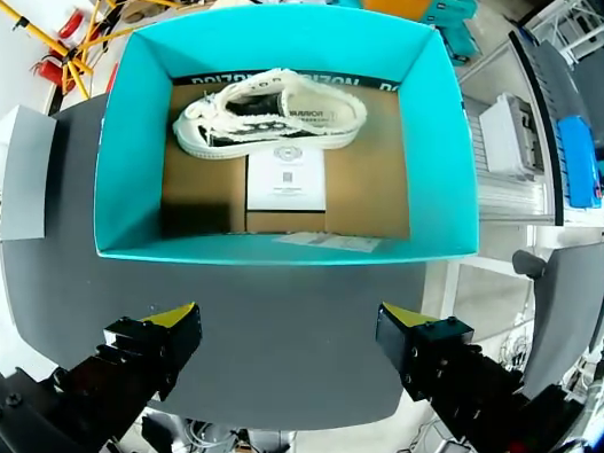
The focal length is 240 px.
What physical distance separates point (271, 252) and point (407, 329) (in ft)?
0.50

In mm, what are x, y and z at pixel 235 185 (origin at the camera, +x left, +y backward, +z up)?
(97, -341, 60)

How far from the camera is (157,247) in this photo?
240 millimetres

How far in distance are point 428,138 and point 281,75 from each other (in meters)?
0.21

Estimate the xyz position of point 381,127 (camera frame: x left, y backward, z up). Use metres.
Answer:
(-0.126, -0.345, 0.155)

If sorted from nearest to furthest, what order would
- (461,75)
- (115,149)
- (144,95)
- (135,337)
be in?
(135,337) → (115,149) → (144,95) → (461,75)

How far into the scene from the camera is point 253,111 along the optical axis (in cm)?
29.1

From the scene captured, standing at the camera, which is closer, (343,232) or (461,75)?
(343,232)

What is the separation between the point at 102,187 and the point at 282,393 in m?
0.42

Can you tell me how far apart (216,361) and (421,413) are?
5.362 feet

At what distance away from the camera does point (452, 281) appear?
114.8 cm

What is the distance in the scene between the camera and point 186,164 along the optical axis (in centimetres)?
33.3

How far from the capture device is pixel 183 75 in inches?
11.76

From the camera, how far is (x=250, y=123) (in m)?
0.24

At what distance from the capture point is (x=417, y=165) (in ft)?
1.04

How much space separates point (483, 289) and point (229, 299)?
1.47m

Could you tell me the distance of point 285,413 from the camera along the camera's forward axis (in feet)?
1.17

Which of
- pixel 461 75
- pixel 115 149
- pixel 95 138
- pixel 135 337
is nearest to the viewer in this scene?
pixel 135 337

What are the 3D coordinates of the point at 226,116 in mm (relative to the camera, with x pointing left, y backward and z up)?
(88, -254, 130)

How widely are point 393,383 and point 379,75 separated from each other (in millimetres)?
537

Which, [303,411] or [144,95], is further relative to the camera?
[303,411]

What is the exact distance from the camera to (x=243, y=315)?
0.35 meters

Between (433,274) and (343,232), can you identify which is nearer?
(343,232)
